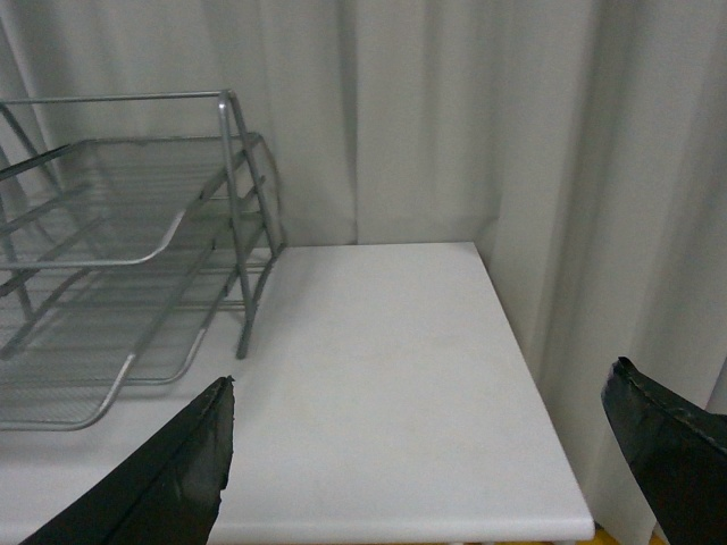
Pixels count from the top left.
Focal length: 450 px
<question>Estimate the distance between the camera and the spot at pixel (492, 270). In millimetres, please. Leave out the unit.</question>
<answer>712</answer>
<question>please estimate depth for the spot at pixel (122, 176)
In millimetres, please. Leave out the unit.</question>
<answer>624</answer>
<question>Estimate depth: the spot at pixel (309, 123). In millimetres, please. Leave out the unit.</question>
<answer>623</answer>
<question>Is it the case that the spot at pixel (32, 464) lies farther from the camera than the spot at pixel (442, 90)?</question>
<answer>No.</answer>
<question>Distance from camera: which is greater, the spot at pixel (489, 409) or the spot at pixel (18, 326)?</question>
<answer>spot at pixel (18, 326)</answer>
